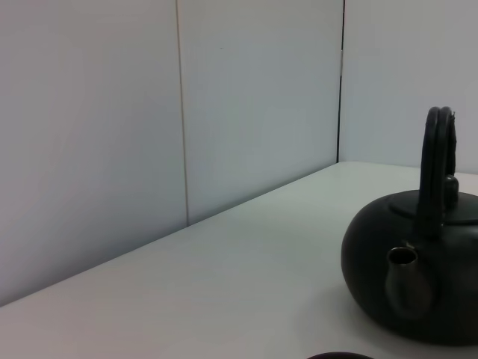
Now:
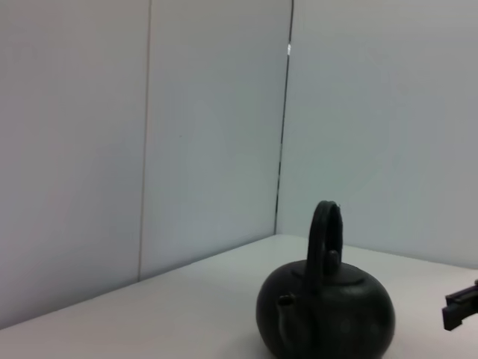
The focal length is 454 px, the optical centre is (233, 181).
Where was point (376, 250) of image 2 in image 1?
[463, 172]
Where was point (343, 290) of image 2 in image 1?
[472, 231]
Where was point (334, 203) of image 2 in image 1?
[450, 110]
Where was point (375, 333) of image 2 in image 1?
out of view
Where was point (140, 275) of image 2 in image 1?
[188, 219]
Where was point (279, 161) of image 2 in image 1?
[340, 76]
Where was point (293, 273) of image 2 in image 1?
[393, 210]
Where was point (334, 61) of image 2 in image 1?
out of view
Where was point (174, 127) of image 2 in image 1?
[213, 38]
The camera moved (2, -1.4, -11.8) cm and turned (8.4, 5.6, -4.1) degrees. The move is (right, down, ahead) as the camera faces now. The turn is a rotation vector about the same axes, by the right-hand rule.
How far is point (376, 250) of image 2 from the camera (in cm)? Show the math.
In image 1: (463, 172)
Lens distortion: small
Corrected for the turn = (463, 172) rotated by (-8.4, -5.6, 4.1) degrees = (409, 252)
Shift in x = 409 - 376 = 33 px
Pixels from centre = 409 - 233 = 176 px
Depth = (focal length * move right - pixels from centre * move ahead) / shift = (454 * 2 - 176 * (-11.8)) / 33 = (908 - (-2076.8)) / 33 = 2984.8 / 33 = 90.4 cm
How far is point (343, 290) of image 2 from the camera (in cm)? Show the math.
In image 1: (472, 231)
Lens distortion: small
Corrected for the turn = (472, 231) rotated by (-8.4, -5.6, 4.1) degrees = (418, 311)
Shift in x = 418 - 343 = 75 px
Pixels from centre = 418 - 233 = 185 px
Depth = (focal length * move right - pixels from centre * move ahead) / shift = (454 * 2 - 185 * (-11.8)) / 75 = (908 - (-2183)) / 75 = 3091 / 75 = 41.2 cm
